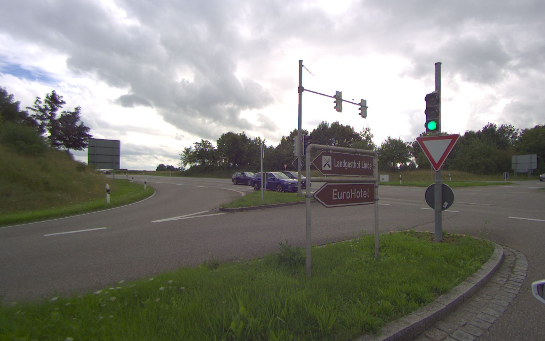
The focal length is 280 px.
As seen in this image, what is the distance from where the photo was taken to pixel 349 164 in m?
4.41

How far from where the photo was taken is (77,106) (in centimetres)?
2953

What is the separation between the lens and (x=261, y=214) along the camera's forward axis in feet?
32.6

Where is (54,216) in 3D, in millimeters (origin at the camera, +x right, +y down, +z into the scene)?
(-8272, 1583, 10528)

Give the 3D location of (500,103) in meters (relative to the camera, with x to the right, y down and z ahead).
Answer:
(4.35, -1.27, 5.39)

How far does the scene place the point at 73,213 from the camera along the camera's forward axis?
441 inches

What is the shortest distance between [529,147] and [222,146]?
62321 mm

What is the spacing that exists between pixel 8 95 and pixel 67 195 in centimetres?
3266

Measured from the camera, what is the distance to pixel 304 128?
73889mm

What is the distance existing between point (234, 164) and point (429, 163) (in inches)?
2576

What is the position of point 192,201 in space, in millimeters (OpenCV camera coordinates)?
(-4263, 1427, 14528)

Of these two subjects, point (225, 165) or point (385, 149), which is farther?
point (225, 165)

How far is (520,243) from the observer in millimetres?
6089

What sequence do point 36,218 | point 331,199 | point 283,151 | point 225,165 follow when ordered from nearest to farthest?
point 331,199
point 36,218
point 283,151
point 225,165

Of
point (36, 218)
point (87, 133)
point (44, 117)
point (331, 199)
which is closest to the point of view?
point (331, 199)

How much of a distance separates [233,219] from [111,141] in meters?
37.1

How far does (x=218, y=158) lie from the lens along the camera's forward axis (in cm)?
7381

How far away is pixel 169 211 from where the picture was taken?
11.0 metres

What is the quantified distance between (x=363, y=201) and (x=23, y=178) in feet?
62.4

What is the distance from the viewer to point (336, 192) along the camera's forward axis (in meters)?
4.10

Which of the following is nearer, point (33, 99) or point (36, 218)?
point (36, 218)

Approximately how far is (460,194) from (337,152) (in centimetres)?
5302

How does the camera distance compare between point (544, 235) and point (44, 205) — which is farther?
point (44, 205)
